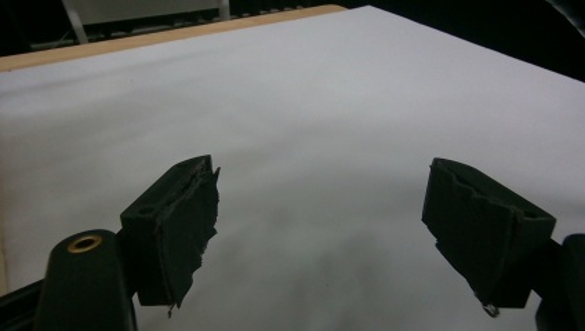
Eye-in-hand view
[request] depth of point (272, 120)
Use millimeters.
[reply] Roughly 295 millimeters.
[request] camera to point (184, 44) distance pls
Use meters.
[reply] Approximately 0.411 meters.
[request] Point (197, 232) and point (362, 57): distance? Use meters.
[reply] My estimate is 0.403 meters.
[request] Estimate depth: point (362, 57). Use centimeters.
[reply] The depth is 42.5 centimeters.
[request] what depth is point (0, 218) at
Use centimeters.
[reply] About 19.3 centimeters from the camera.
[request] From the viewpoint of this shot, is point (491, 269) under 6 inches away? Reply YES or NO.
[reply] YES
